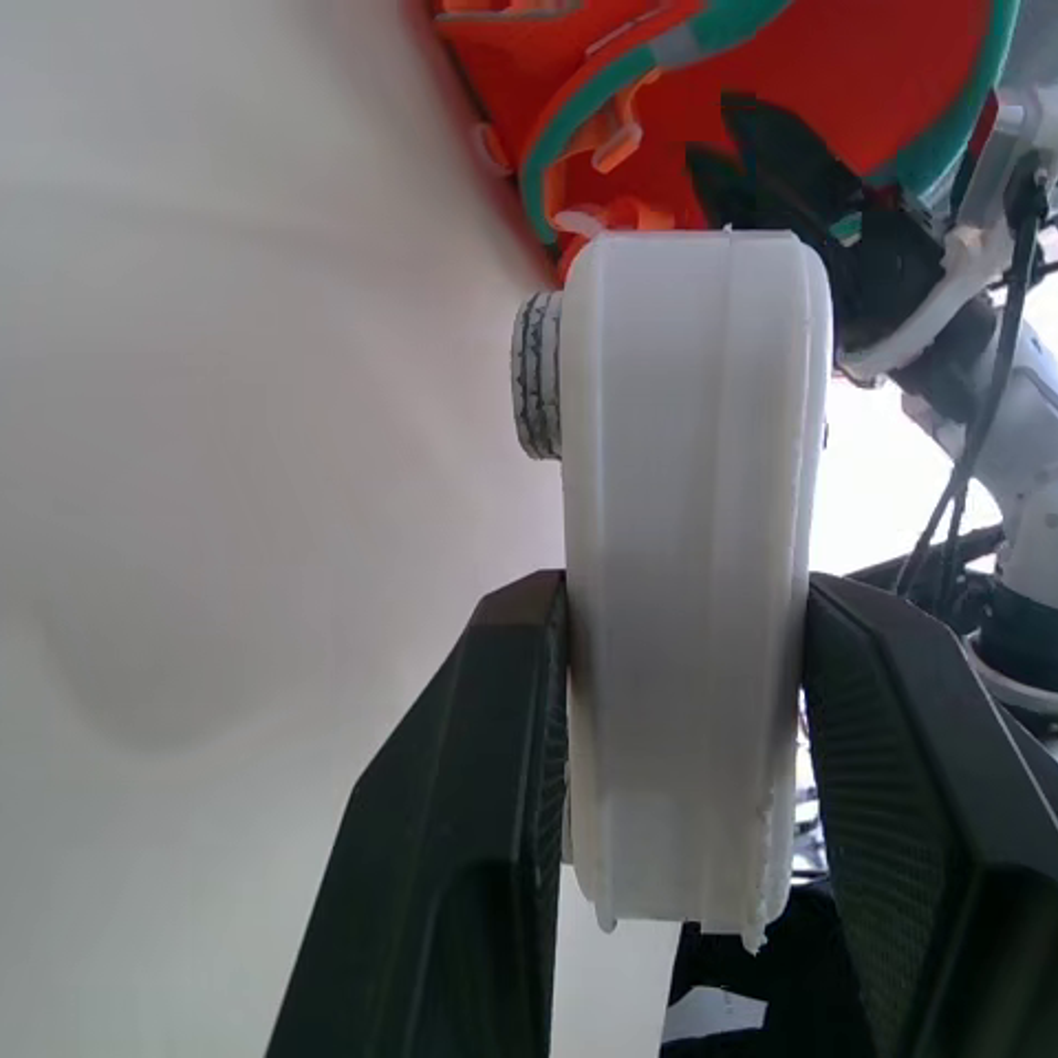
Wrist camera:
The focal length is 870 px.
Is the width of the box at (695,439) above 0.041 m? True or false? False.
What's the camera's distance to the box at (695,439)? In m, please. 0.081 m.
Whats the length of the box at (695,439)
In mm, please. 77 mm.
